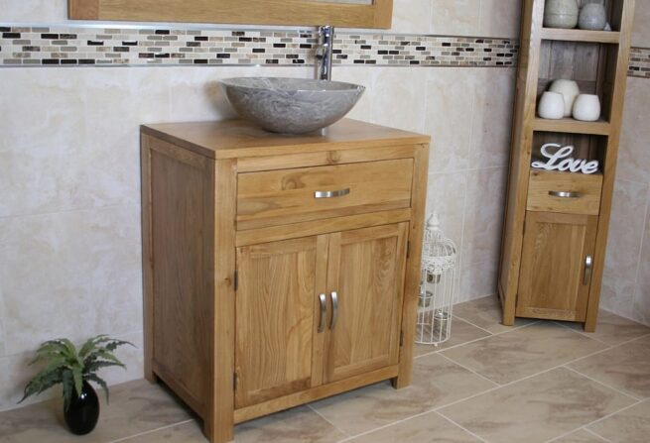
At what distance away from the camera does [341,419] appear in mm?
2312

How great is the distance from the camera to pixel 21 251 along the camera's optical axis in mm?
2205

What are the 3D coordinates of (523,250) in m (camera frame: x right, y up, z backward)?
(0.75, -0.11, -3.00)

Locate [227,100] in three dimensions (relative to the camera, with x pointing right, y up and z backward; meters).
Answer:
(-0.29, 0.36, -2.35)

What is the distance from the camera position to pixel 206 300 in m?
2.09

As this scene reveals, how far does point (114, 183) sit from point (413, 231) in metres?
0.90

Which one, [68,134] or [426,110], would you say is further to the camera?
[426,110]

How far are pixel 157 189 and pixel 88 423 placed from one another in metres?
0.68

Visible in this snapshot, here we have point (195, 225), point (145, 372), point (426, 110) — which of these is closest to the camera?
point (195, 225)

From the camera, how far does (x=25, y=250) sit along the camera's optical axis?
2.21 m

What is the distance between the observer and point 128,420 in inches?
88.8

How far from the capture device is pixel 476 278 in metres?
3.35

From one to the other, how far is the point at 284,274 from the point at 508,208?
1.36m

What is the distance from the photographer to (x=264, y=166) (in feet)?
6.66

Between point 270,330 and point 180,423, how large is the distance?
39 cm

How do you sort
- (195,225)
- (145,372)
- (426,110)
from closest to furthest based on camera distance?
1. (195,225)
2. (145,372)
3. (426,110)

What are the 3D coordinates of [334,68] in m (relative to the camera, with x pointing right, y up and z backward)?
(0.03, 0.52, -2.68)

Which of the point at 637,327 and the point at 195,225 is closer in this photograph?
the point at 195,225

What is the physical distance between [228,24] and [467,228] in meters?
1.38

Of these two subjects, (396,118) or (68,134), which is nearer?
(68,134)

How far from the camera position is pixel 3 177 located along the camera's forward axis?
213 cm

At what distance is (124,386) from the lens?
2453 mm

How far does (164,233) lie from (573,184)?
1526 millimetres
